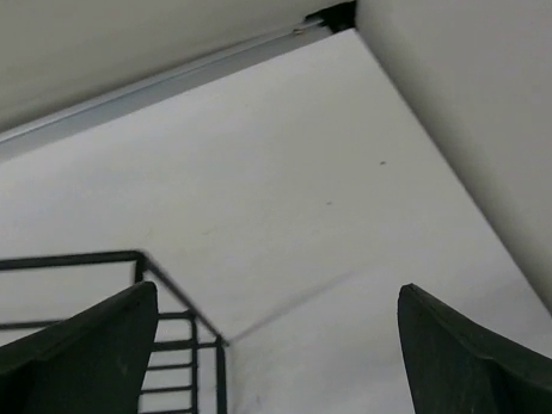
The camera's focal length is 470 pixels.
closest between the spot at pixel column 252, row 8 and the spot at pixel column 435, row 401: spot at pixel column 435, row 401
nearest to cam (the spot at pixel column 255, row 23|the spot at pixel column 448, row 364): spot at pixel column 448, row 364
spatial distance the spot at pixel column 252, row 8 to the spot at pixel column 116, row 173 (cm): 23.2
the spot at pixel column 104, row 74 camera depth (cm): 51.8
